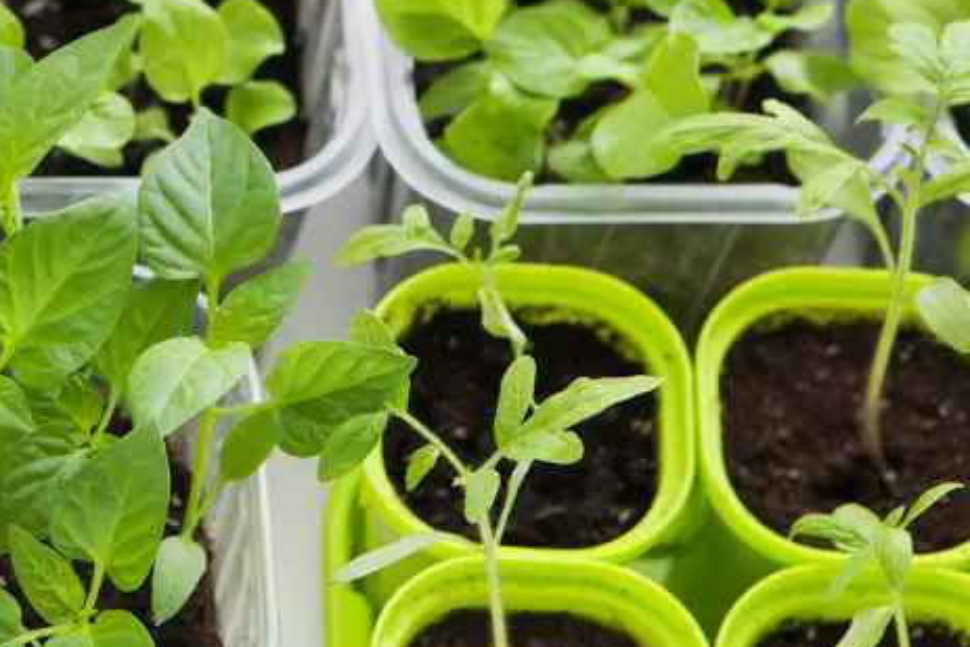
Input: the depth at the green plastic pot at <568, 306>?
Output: Around 28.3 inches
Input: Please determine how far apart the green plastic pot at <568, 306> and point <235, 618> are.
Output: Around 3.6 inches
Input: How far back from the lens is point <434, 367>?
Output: Around 28.1 inches
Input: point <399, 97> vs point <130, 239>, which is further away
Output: Point <399, 97>
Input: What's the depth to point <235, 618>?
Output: Around 26.8 inches
